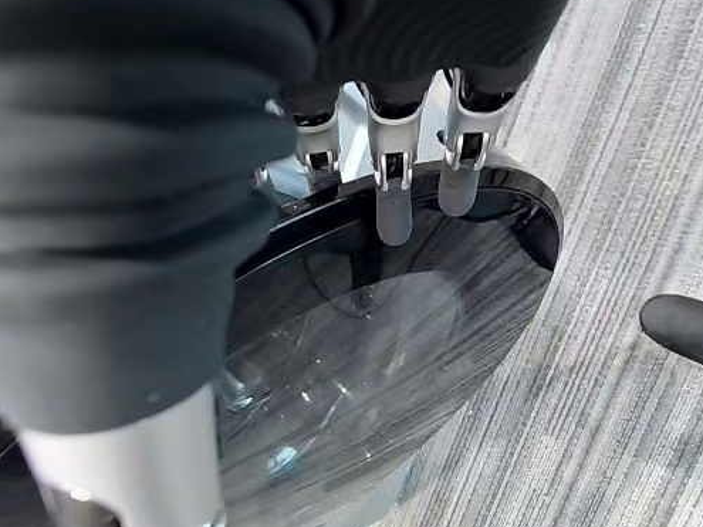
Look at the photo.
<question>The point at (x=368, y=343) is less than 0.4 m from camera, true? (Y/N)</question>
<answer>Y</answer>
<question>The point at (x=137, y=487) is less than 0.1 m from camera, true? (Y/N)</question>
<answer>Y</answer>
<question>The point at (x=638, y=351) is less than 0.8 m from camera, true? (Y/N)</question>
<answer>Y</answer>
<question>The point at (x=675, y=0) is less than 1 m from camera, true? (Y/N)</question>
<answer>Y</answer>
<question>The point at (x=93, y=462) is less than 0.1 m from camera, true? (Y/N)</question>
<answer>Y</answer>
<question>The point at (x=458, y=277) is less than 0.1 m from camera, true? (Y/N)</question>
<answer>N</answer>
